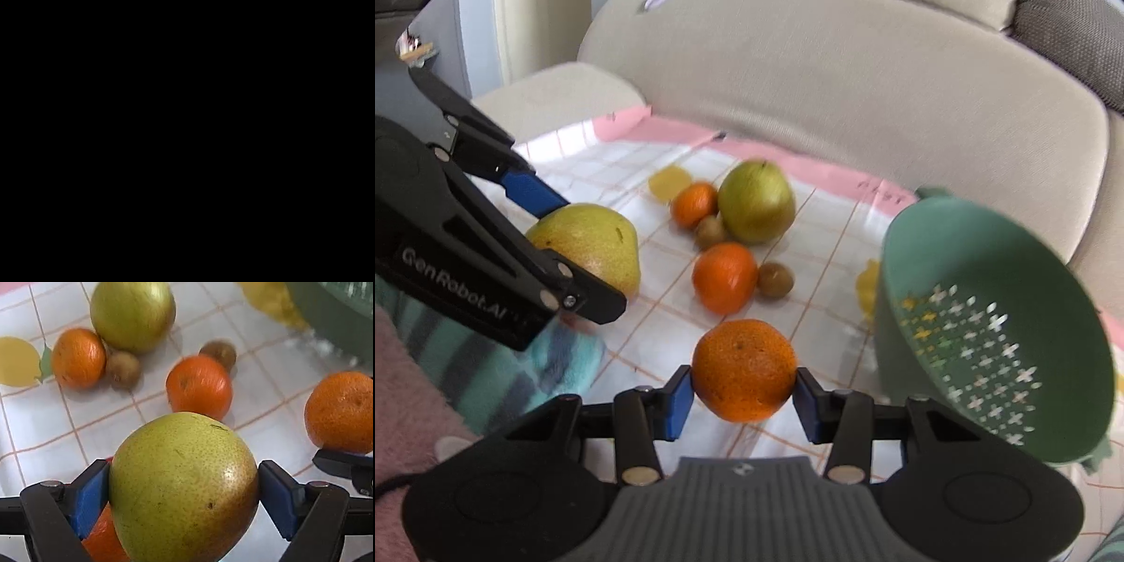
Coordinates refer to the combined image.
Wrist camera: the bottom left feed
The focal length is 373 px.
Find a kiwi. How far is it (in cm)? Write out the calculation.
Location: (218, 354)
Edges: (206, 342), (235, 361)
Size in pixels = √((235 - 206)² + (361 - 342)²) = 35 px
Physical size ≈ 2.5 cm
Depth = focal length × physical size / size in pixels = 373 × 2.5 / 35 = 26.6 cm
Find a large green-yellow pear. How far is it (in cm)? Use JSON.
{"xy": [184, 490], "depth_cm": 12.1}
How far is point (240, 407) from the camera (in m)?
0.27
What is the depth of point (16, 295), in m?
0.33
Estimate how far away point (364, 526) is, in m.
0.09
